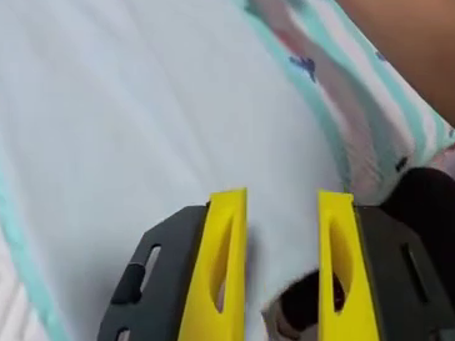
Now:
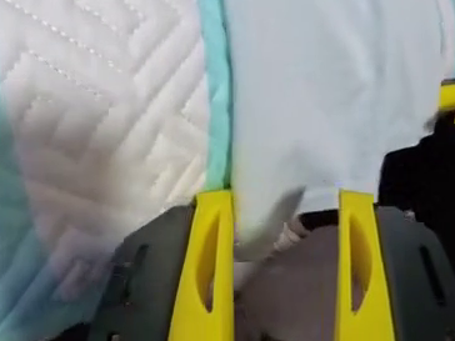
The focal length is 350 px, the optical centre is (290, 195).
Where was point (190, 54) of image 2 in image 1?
[16, 297]
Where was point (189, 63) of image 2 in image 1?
[18, 303]
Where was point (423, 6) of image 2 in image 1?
[296, 128]
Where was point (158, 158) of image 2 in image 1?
out of view
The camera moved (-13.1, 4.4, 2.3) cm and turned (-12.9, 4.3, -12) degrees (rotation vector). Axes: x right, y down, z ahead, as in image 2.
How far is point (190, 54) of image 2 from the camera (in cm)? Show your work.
Same point in image 1: (16, 297)
Lens distortion: too large to triangulate
Estimated depth ~ 12.6 cm
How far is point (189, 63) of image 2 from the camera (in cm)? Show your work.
Same point in image 1: (18, 303)
Lens distortion: too large to triangulate
Estimated depth ~ 12.7 cm
